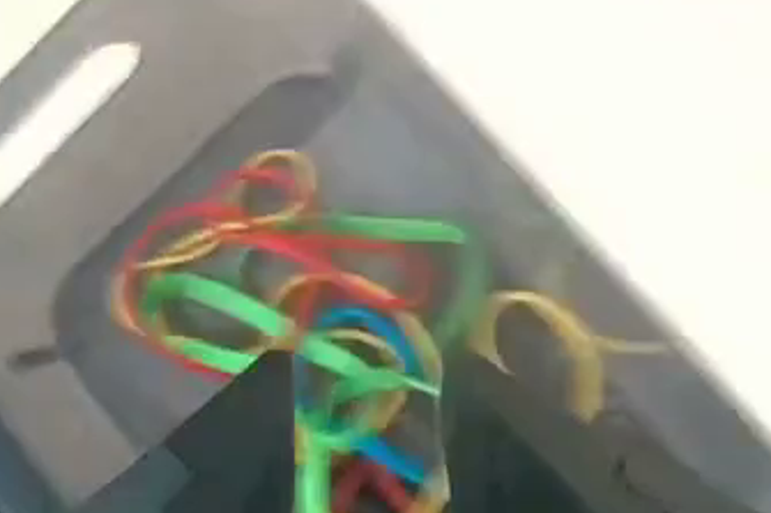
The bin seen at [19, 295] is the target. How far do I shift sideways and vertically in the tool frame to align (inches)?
left: 3.6 inches, down: 1.2 inches
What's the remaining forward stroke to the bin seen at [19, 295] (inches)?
4.3 inches
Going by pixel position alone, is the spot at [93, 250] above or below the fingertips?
above
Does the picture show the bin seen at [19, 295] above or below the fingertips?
above
